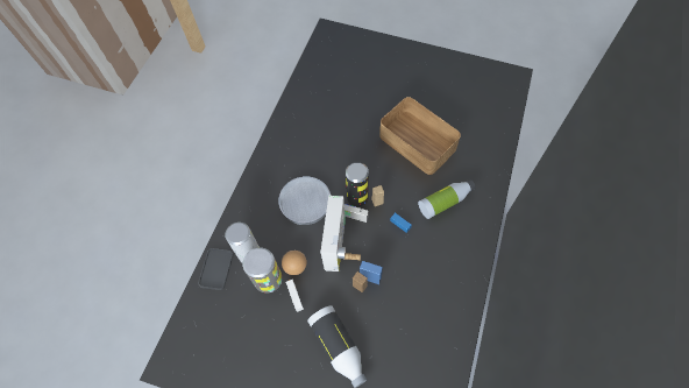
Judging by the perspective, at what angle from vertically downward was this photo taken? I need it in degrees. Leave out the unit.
27
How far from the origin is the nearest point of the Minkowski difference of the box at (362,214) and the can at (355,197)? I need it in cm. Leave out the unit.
1.6
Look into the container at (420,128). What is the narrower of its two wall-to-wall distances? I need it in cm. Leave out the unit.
11.6
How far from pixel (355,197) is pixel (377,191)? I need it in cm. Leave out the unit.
5.5
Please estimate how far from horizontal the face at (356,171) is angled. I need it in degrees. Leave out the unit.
0
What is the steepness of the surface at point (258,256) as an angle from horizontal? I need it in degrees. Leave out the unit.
0
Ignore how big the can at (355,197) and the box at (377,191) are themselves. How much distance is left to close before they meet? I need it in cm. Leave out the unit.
1.0
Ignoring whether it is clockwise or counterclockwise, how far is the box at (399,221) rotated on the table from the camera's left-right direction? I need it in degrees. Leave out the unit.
40
